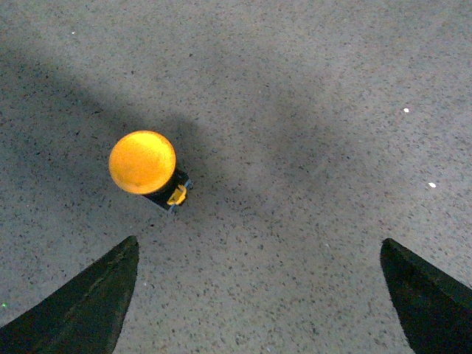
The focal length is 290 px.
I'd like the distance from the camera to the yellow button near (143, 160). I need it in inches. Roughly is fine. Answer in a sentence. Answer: The camera sees the yellow button near (143, 160) at a depth of 7 in.
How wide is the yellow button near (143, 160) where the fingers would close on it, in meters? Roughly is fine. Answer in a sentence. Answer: The span of the yellow button near (143, 160) from edge to edge is 0.04 m.
